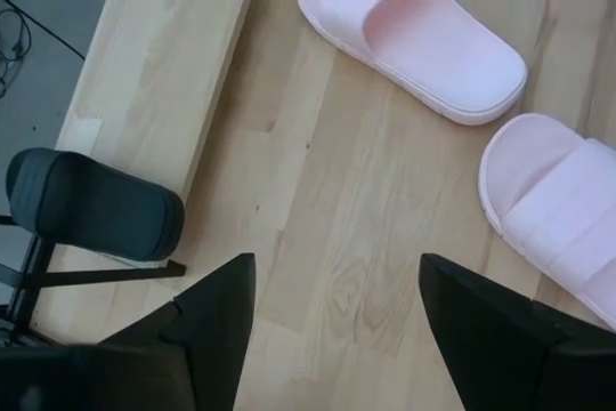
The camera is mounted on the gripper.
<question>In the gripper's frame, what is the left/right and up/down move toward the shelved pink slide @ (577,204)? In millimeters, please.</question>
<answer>right: 184 mm; down: 32 mm</answer>
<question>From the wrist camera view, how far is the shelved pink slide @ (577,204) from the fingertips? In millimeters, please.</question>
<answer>242 mm</answer>
